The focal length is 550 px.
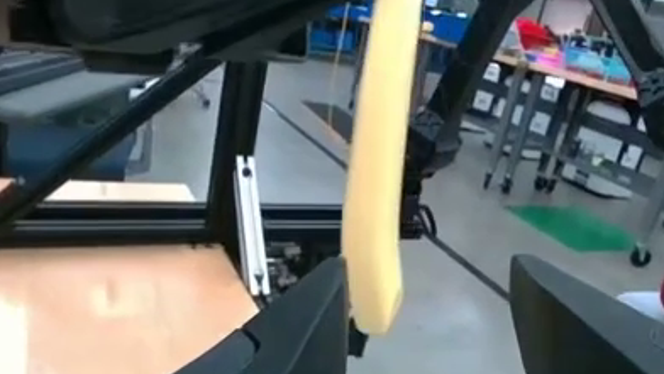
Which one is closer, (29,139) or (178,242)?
(178,242)

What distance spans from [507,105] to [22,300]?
413.3 centimetres

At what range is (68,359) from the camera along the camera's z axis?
1.390ft

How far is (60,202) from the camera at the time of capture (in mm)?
622

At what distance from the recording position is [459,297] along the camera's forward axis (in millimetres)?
2469

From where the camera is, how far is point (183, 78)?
21.99 inches

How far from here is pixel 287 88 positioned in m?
5.859

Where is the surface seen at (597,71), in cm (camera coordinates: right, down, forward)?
(182.5, -79.3, 361.6)

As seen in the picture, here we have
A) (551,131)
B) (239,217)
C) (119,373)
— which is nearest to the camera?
(119,373)

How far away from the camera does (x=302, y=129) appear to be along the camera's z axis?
4.614 metres

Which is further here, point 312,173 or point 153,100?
point 312,173

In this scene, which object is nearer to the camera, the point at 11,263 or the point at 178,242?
the point at 11,263

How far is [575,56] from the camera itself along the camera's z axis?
12.451 feet

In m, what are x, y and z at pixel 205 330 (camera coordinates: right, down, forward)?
(-0.109, 0.125, 0.488)

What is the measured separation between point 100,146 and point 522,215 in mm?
3618

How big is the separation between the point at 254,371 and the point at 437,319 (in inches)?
90.43

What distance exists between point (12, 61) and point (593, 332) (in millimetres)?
981

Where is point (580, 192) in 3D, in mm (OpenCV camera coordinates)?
(2225, 45, 4741)

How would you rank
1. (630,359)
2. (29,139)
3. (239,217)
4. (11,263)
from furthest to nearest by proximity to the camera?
(29,139) > (239,217) > (11,263) > (630,359)

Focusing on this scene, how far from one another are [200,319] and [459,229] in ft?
9.649

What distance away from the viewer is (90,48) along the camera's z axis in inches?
5.07

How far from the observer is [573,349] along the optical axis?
0.077 meters
